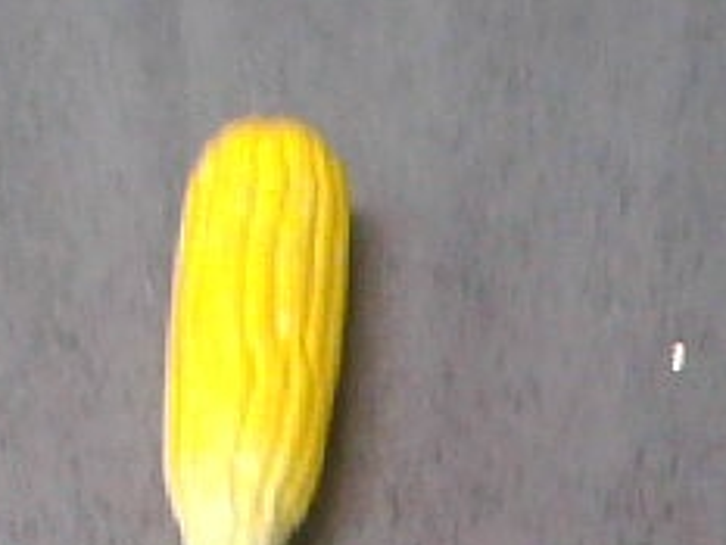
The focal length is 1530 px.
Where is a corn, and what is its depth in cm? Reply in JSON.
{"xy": [263, 247], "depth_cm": 43.2}
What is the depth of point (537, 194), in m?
0.522
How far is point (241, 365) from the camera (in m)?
0.399
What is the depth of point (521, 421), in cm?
43.9
